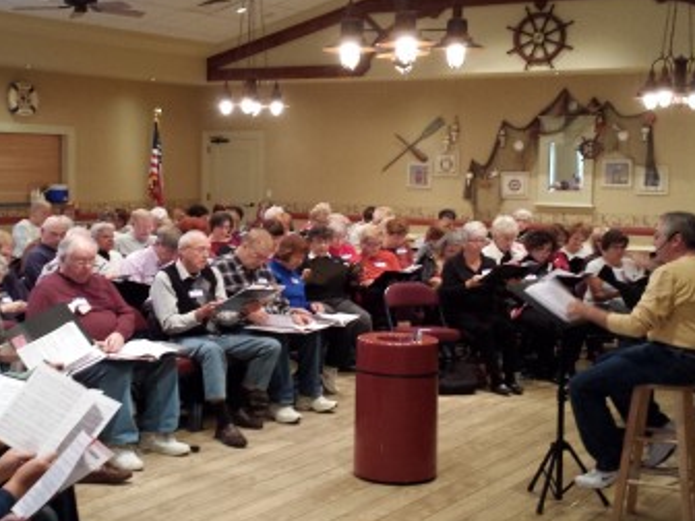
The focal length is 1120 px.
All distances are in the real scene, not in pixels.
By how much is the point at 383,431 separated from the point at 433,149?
9.73 m

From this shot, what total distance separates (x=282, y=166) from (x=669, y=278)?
11.6 meters

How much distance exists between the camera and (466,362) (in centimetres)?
837

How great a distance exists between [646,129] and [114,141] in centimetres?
679

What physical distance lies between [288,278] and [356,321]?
0.76 m

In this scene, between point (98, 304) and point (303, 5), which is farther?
point (303, 5)

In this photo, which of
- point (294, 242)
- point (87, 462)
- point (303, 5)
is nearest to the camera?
point (87, 462)

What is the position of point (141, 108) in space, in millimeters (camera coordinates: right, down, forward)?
(-2864, -2121, 15430)

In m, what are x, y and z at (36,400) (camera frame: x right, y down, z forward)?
(-0.88, 0.39, 3.10)

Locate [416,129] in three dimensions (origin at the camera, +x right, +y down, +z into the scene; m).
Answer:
(0.92, -1.76, 15.14)

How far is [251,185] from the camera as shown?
54.1 feet

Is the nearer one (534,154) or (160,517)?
(160,517)

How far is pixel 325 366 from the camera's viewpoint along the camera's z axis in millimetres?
7911

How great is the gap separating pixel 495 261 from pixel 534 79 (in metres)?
6.16

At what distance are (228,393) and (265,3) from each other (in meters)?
7.94

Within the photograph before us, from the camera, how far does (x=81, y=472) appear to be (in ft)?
9.95

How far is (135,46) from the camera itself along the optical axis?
14.2 meters

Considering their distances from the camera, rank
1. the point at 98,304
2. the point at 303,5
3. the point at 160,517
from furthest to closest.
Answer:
the point at 303,5, the point at 98,304, the point at 160,517

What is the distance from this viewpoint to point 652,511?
5402 mm

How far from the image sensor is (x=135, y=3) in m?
12.4

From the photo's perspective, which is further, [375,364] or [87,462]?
[375,364]

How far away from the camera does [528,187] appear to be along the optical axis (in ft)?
47.2

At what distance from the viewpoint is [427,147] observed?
1506cm
